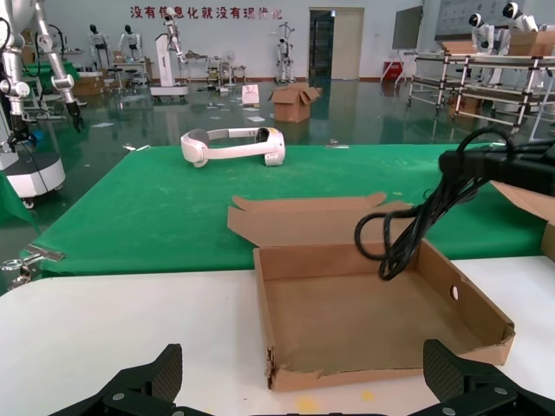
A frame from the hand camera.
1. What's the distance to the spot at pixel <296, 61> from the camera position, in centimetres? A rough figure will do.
635cm.
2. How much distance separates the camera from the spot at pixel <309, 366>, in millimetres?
351mm.
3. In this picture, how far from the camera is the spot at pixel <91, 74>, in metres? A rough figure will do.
5.25m.
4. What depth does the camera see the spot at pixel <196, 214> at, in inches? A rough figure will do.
27in.
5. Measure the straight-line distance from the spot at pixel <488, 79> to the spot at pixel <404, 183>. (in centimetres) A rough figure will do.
445cm.
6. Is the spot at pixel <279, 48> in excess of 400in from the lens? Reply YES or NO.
NO.
